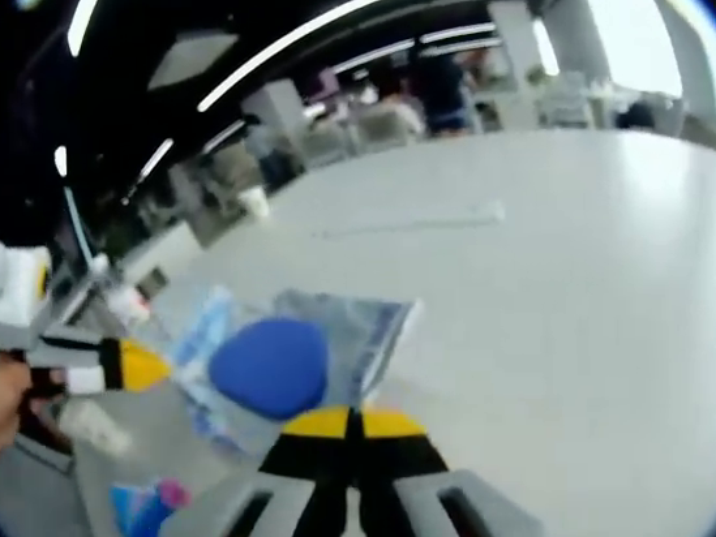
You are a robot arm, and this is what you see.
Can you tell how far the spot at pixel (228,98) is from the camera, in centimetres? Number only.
378.6

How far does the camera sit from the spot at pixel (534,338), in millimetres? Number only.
168

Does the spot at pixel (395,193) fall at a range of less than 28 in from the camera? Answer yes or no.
yes

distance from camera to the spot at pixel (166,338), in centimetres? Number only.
33.1

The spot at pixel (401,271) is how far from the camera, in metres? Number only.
0.294

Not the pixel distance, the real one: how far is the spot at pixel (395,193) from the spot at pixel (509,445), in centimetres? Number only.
45.5

